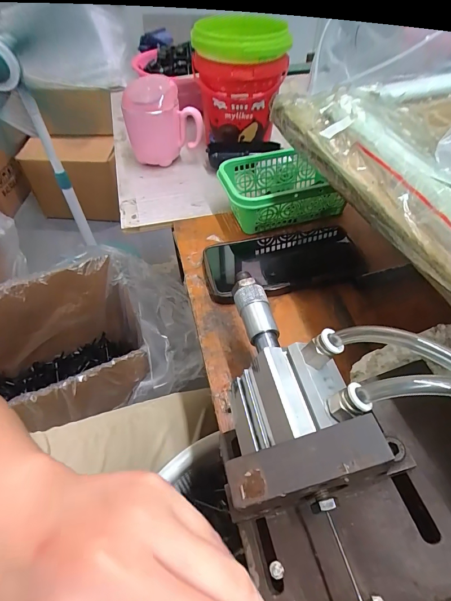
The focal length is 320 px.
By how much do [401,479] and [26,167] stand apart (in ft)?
5.651

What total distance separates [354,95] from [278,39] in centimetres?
23.2

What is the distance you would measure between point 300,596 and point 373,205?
22.4cm

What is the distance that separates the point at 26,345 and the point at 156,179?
0.591 meters

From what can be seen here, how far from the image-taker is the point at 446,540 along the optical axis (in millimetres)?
163

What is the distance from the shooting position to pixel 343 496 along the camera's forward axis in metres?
0.185

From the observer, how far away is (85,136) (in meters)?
1.342

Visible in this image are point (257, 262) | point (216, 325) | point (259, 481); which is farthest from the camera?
point (257, 262)

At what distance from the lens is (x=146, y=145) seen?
0.529 meters

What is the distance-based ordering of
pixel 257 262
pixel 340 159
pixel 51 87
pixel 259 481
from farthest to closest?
pixel 51 87, pixel 257 262, pixel 340 159, pixel 259 481

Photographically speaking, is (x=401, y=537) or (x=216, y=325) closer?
(x=401, y=537)

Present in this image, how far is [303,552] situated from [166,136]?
523 mm

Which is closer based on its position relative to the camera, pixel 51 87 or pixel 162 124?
pixel 162 124

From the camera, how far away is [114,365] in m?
0.565

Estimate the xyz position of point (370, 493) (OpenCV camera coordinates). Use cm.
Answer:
(8.2, 10.9, 18.3)

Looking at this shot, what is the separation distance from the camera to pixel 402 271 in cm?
32.8

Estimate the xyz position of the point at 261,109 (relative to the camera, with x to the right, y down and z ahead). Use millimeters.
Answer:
(52, -272, 461)

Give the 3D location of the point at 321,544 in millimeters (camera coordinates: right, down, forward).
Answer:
(53, 134, 178)

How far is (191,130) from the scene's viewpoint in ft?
1.835

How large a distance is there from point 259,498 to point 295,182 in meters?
0.394

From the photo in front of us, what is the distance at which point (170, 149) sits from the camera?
0.538 m

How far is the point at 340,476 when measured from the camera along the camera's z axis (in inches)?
5.27

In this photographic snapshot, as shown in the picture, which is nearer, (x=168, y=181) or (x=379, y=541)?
(x=379, y=541)
